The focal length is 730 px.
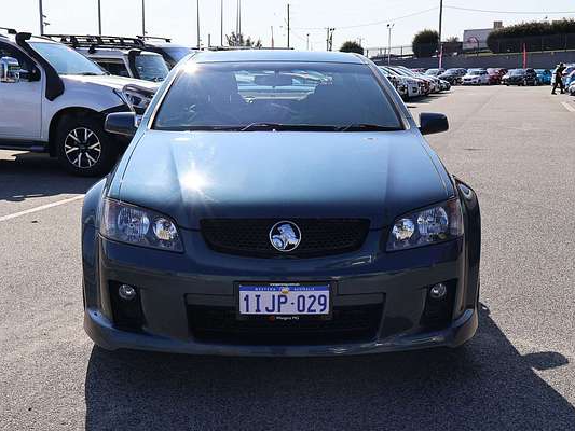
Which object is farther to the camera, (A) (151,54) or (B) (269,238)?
(A) (151,54)

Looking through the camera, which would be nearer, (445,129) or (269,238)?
(269,238)

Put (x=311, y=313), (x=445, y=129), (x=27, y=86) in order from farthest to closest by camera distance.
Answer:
(x=27, y=86) > (x=445, y=129) > (x=311, y=313)

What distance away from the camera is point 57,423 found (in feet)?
9.60

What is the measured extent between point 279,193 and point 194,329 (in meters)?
0.67

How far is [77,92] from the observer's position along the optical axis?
370 inches

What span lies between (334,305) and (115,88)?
725 cm

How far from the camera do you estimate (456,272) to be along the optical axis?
3.11 m

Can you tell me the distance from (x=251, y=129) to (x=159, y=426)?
1.80 metres

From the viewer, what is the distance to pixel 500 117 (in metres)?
20.6

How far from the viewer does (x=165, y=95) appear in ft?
14.6

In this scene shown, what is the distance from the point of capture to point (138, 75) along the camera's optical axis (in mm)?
13912

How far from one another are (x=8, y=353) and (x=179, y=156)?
4.26ft

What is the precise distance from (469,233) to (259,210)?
100 cm

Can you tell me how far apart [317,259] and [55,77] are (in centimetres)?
745

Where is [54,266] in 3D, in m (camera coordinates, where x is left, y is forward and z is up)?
(1.65, 5.19, -0.36)

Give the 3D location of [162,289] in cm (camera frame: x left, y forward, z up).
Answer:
(51, 298, -30)

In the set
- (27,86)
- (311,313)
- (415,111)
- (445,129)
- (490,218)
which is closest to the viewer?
(311,313)

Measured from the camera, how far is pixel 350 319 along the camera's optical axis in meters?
3.05

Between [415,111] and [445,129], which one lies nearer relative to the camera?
[445,129]

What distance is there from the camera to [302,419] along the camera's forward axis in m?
2.97

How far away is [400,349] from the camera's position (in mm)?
3034

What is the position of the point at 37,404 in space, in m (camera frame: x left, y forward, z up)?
(1.06, 3.09, -0.80)
